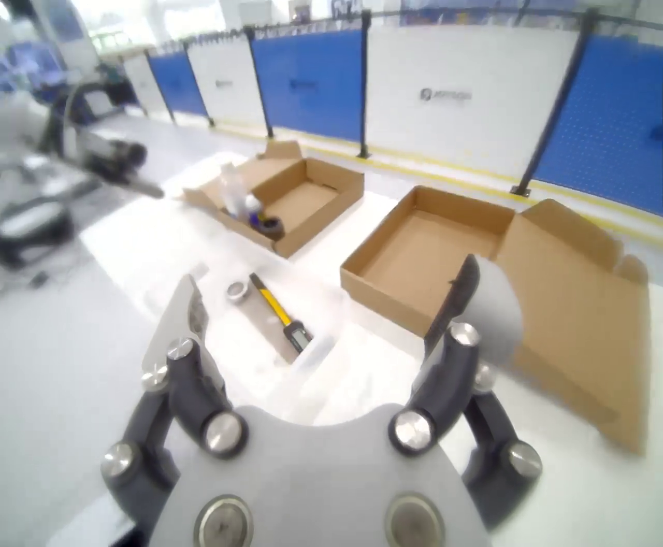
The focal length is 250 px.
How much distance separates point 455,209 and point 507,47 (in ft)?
6.114

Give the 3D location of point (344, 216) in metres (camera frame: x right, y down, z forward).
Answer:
(0.046, -0.122, 0.640)

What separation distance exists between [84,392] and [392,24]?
10.105 ft

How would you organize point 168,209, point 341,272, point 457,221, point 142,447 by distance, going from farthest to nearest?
point 168,209, point 457,221, point 341,272, point 142,447

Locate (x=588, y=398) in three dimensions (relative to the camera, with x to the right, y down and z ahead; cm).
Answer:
(30.5, 15.6, 26.4)

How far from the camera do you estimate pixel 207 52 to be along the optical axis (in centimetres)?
315.4

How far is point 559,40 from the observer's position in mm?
1329

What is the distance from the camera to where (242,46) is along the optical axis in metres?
2.791

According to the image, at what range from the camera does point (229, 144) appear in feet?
10.660

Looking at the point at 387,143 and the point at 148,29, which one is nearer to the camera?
the point at 387,143

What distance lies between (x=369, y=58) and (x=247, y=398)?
270.0 cm

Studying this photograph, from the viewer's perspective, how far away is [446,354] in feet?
0.248

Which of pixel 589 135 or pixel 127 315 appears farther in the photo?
pixel 589 135

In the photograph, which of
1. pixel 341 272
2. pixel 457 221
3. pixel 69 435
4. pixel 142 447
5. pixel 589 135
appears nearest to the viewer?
pixel 142 447

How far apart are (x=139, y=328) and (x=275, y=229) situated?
124.9 centimetres

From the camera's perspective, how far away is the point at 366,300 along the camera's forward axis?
0.438 meters

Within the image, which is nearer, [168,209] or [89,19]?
[168,209]

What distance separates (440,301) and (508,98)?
2082 millimetres

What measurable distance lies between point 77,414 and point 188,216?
3.647ft

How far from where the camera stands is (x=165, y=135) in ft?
12.184

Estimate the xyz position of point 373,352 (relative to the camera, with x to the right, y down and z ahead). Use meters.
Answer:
(0.075, 0.141, 0.396)

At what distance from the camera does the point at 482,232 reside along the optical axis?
540 millimetres

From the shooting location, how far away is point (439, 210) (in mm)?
586
